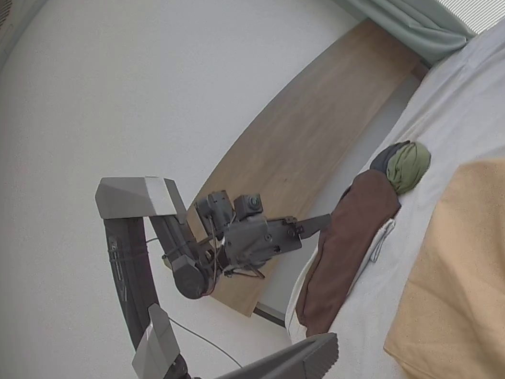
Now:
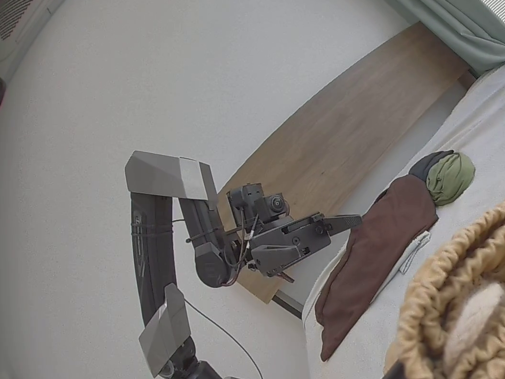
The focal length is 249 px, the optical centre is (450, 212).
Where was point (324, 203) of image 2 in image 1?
[291, 209]
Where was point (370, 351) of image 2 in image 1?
[351, 338]
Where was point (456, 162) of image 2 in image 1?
[412, 151]
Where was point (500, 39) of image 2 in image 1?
[449, 28]
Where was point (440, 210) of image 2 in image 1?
[401, 198]
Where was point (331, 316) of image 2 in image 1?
[312, 315]
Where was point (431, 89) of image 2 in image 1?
[384, 84]
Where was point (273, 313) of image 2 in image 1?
[256, 325]
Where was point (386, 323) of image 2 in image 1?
[363, 311]
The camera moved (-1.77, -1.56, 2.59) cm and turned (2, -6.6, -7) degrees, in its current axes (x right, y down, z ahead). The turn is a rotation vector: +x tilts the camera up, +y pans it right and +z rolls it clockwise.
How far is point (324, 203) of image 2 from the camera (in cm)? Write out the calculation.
Same point in image 1: (291, 209)
Lens distortion: too large to triangulate
Depth ≈ 88.4 cm
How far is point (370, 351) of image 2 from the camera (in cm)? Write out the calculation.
Same point in image 1: (351, 338)
Lens distortion: too large to triangulate
Depth ≈ 32.3 cm
